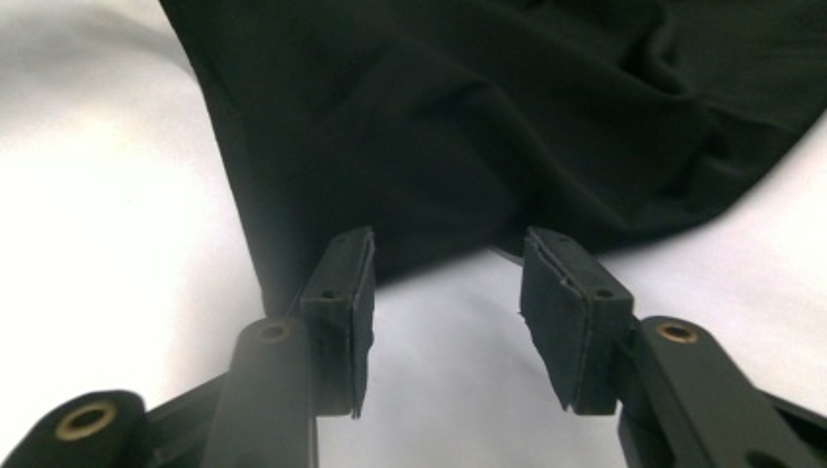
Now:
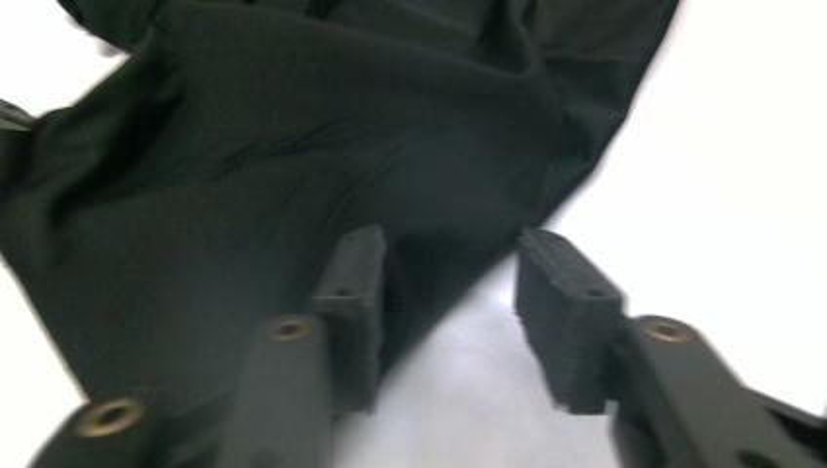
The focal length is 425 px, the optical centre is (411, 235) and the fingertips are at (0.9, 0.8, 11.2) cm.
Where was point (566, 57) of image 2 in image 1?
[717, 109]
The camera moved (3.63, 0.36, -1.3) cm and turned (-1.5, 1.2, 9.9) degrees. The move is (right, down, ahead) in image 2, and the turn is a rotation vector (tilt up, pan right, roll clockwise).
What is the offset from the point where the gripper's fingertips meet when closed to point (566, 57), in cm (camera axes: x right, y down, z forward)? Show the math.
In image 1: (717, 109)
Lens distortion: small
Without the rotation = (717, 109) rotated by (1.5, -1.2, -9.9) degrees = (680, 49)
Shift in x = 680 - 566 = 114 px
Pixels from centre = 680 - 411 = 269 px
Depth = (focal length × move right - pixels from centre × move ahead) / shift = (425 × 3.63 - 269 × (-1.3)) / 114 = (1542.75 - (-349.7)) / 114 = 1892.45 / 114 = 16.6 cm
Right of the camera = (x - centre x) × depth / focal length = (566 - 411) × 16.6 / 425 = 6.1 cm
Down from the camera = (y - centre y) × depth / focal length = (57 - 235) × 16.6 / 425 = -7.0 cm
From the fingertips = (right, down, depth) - fingertips = (6.1, -7.0, 16.6) - (0.9, 0.8, 11.2) = (5.2, -7.8, 5.4) cm
Is that point where the fingertips would close? no
